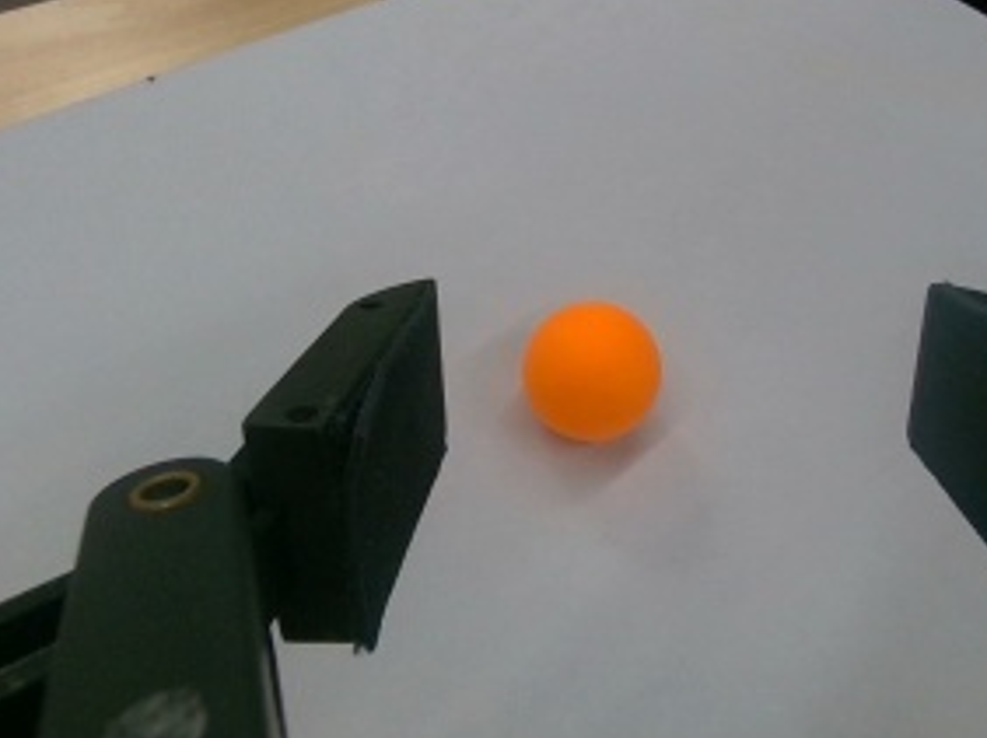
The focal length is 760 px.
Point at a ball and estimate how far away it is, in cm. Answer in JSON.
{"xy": [593, 372], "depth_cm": 20.6}
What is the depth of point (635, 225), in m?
0.288
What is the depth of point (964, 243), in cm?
31.6
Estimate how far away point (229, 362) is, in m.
0.225
